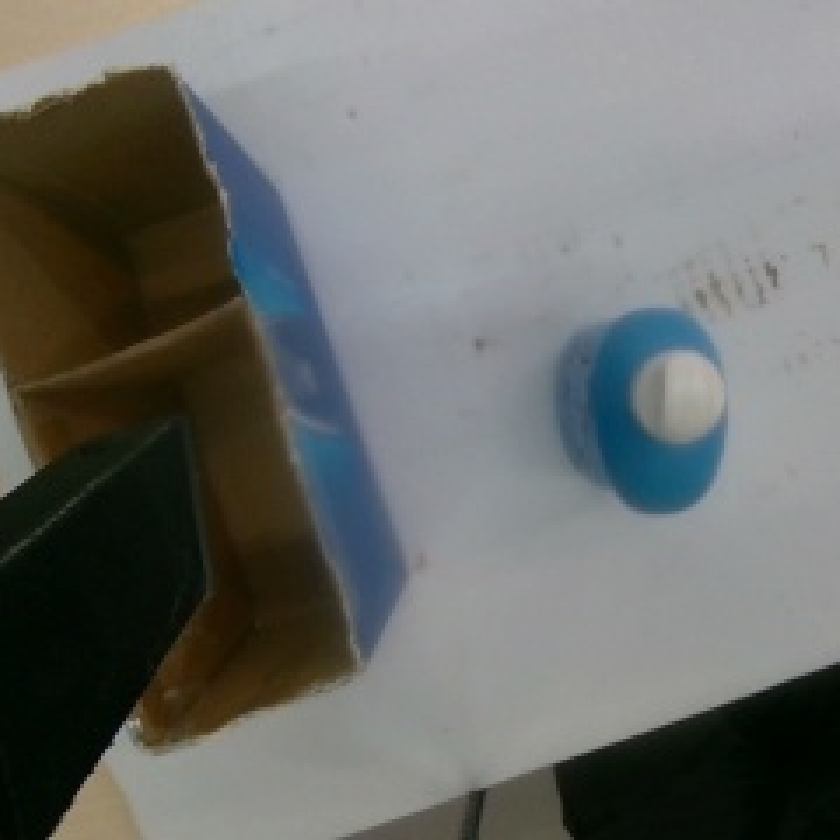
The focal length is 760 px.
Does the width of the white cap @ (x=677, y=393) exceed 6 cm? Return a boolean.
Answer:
False
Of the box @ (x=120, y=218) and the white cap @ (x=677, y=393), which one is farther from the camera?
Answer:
It's the box.
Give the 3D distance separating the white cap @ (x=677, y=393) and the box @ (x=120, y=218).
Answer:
Best guess: 33.0 cm.
